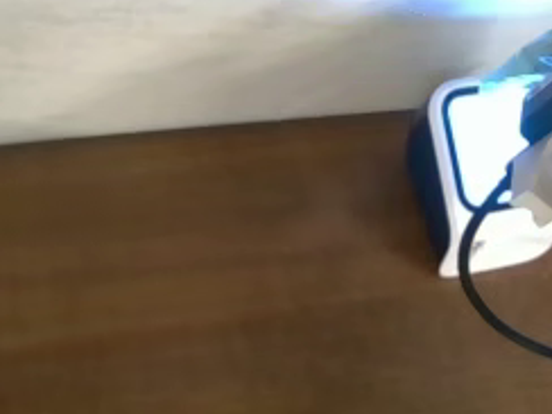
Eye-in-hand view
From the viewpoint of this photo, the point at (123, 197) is 533mm away.
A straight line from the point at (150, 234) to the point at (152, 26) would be 151mm long.
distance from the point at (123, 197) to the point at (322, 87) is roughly 166mm
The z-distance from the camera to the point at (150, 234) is 524mm.
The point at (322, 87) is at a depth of 545mm.
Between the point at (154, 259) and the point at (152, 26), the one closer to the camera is the point at (152, 26).
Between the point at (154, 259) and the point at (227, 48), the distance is 154mm.
